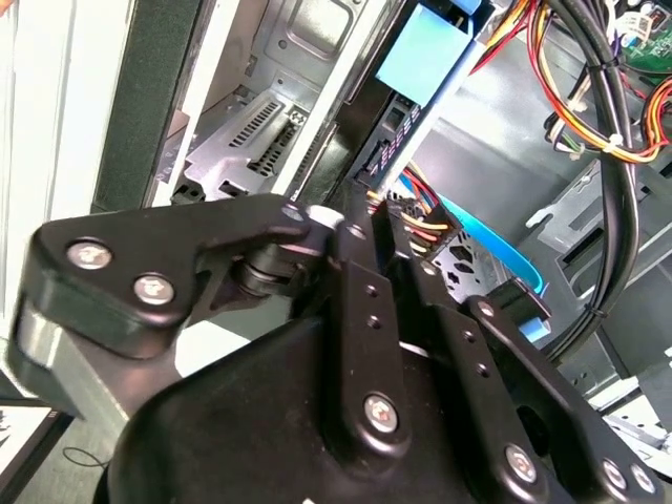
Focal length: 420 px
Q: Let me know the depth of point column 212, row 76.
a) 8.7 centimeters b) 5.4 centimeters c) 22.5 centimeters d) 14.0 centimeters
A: d) 14.0 centimeters
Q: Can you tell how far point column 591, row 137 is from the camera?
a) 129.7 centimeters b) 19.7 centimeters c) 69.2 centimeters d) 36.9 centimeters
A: b) 19.7 centimeters
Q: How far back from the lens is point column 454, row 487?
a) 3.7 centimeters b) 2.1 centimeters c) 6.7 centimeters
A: c) 6.7 centimeters
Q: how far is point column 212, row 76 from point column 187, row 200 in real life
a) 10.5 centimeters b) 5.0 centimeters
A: b) 5.0 centimeters
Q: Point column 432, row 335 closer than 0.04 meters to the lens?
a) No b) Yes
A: a) No
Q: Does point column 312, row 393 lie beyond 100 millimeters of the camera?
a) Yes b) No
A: b) No
